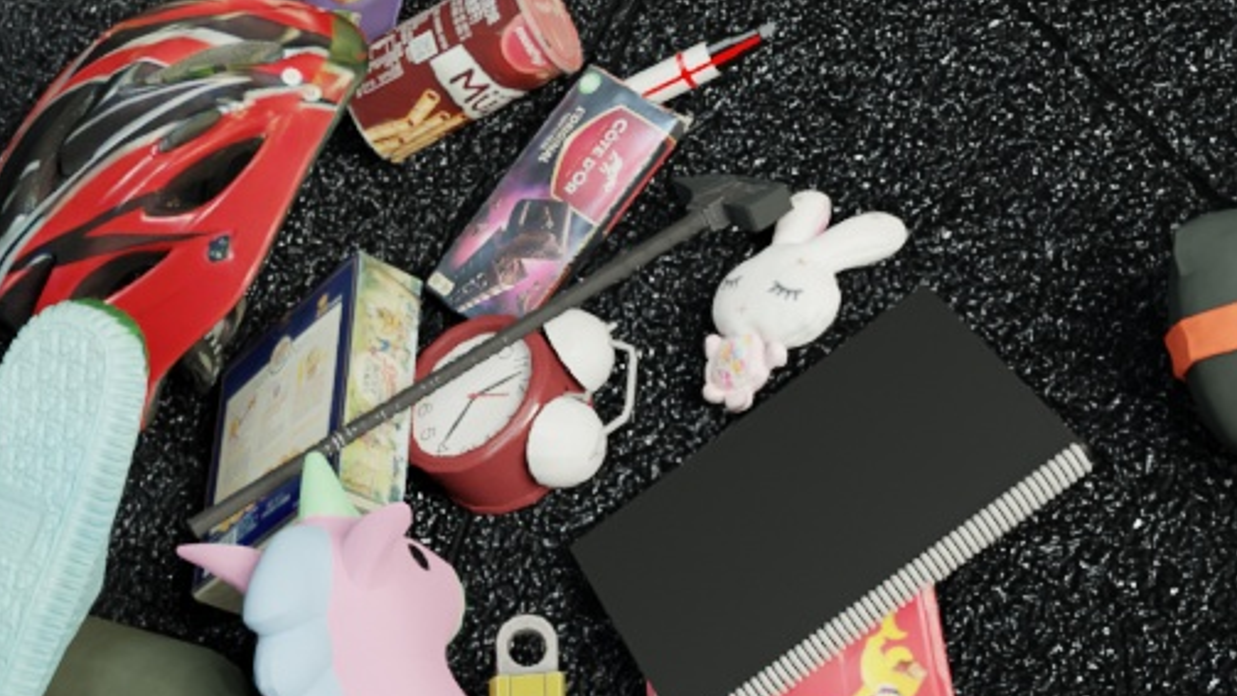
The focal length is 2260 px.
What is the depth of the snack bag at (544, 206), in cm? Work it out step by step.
Edge pixels: (641, 93), (466, 317)
Actual size ≈ 15.0 cm
Size in the image = sqrt((641 - 466)^2 + (317 - 93)^2) = 284 px
Depth = focal length * actual size / size in the image = 2260 * 15.0 / 284 = 119.4 cm
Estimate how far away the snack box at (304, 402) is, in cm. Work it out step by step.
Edge pixels: (407, 274), (196, 599)
Actual size ≈ 19.9 cm
Size in the image = sqrt((407 - 196)^2 + (599 - 274)^2) = 387 px
Depth = focal length * actual size / size in the image = 2260 * 19.9 / 387 = 116.2 cm
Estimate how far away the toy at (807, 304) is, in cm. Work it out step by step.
Edge pixels: (878, 211), (707, 401)
Actual size ≈ 12.2 cm
Size in the image = sqrt((878 - 707)^2 + (401 - 211)^2) = 256 px
Depth = focal length * actual size / size in the image = 2260 * 12.2 / 256 = 107.7 cm
